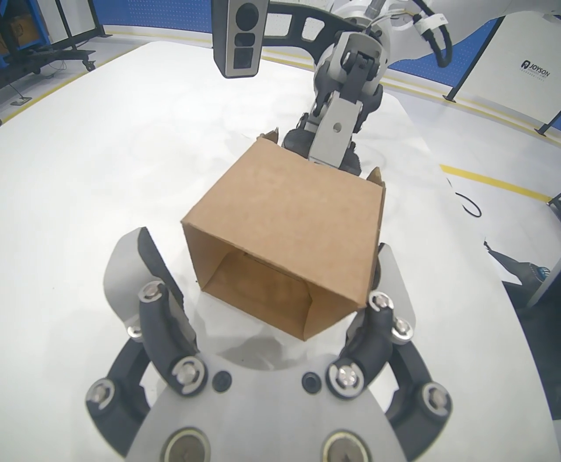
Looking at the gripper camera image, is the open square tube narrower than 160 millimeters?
yes

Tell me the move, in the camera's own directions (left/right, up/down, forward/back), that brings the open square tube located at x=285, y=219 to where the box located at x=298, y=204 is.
right by 6 millimeters / up by 7 millimeters / forward by 5 millimeters

